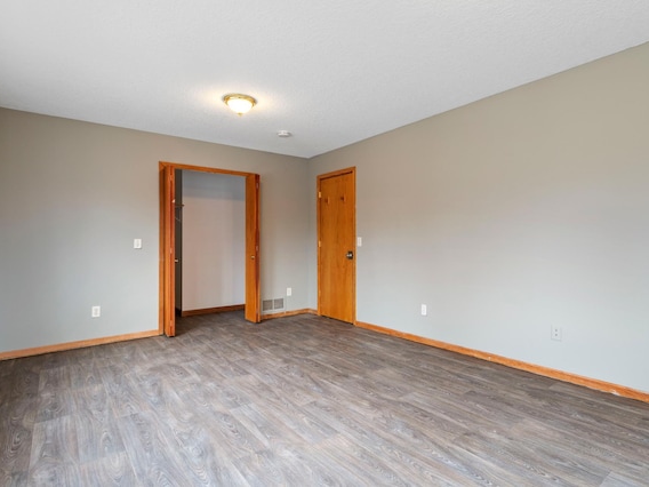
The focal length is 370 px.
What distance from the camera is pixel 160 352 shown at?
386cm

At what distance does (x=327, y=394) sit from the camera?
8.96 ft

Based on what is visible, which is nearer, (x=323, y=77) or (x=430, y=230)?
(x=323, y=77)

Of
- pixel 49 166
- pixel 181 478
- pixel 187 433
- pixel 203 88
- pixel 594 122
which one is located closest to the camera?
pixel 181 478

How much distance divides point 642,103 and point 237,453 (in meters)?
3.49

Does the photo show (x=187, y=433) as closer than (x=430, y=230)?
Yes

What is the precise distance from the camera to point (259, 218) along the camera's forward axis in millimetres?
5419

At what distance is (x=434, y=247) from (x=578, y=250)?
139 cm

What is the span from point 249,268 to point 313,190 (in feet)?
5.24

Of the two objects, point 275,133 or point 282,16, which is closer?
point 282,16

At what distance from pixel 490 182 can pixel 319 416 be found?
2.57 metres

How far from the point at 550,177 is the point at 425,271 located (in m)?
1.57

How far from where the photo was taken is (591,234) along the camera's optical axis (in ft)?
8.99

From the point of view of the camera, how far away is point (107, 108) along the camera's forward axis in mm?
3757

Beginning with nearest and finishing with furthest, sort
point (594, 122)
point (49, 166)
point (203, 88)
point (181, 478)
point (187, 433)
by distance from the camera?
point (181, 478) → point (187, 433) → point (594, 122) → point (203, 88) → point (49, 166)

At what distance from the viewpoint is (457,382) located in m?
2.91

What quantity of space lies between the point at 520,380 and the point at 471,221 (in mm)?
1500

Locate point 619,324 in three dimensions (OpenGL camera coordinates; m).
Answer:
(2.18, -0.59, -2.60)

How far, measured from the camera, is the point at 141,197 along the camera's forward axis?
448 cm

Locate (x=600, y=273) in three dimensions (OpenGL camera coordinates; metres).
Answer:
(2.11, -0.23, -2.70)

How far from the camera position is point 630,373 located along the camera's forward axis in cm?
256

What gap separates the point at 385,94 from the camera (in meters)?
3.39

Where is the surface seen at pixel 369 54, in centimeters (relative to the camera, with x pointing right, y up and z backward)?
(34, 139, -268)
